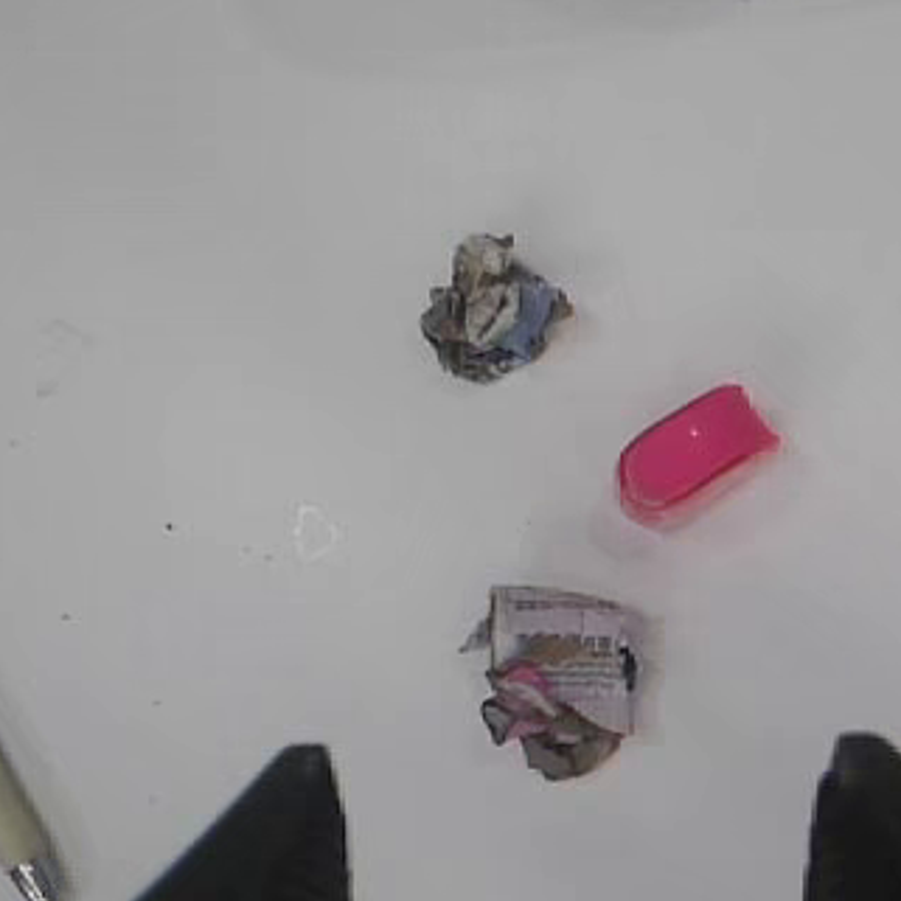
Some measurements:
### How far away is the pink sharpener from the hand's fingertips?
19.6cm

